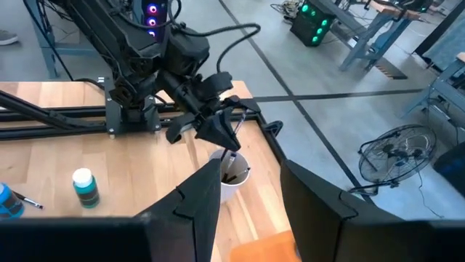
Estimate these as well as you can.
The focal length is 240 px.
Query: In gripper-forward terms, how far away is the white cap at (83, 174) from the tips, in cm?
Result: approximately 24.8 cm
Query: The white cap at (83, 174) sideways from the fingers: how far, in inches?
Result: left: 10.3 in
